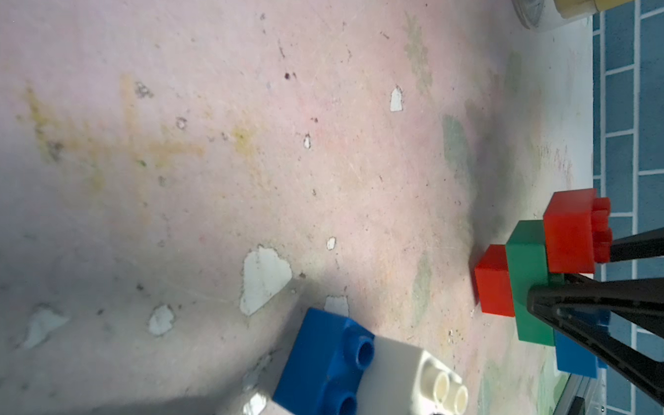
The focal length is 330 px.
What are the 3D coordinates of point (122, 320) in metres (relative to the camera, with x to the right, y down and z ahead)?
(-0.047, 0.024, 0.073)

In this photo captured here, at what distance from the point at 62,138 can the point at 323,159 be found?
0.231ft

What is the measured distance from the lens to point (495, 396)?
9.07 inches

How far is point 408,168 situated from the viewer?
152mm

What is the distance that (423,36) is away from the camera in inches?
6.36

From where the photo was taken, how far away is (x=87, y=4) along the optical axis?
71mm

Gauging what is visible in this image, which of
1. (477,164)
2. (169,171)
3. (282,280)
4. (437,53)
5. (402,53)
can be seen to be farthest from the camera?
(477,164)

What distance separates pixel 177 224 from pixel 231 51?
46 millimetres

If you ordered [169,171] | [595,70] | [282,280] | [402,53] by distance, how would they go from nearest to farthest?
[169,171] < [282,280] < [402,53] < [595,70]

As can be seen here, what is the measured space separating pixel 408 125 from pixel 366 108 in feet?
0.10

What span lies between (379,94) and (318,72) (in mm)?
32

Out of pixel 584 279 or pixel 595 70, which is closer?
pixel 584 279

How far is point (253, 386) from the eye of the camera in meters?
0.10

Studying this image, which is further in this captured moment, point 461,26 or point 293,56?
point 461,26

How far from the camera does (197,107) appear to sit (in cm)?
8.6

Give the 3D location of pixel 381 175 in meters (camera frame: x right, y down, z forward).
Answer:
(0.020, -0.012, 0.138)

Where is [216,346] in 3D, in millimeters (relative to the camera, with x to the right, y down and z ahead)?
(-31, 35, 87)

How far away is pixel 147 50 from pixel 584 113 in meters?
0.53

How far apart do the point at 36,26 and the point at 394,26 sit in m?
0.12

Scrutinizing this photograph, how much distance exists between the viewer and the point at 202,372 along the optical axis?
3.33 inches

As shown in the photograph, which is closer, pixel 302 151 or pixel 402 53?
pixel 302 151

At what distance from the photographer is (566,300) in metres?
0.17

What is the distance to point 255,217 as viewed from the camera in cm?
9.7
